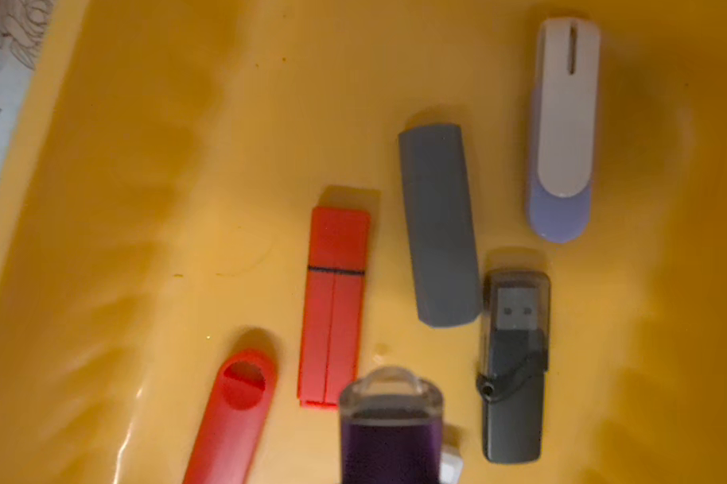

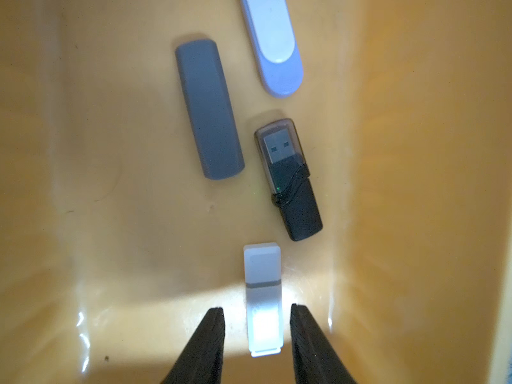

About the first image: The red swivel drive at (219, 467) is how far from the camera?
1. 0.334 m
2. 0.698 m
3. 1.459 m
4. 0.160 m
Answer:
4
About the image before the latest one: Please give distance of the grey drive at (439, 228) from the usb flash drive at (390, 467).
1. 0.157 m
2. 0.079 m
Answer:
2
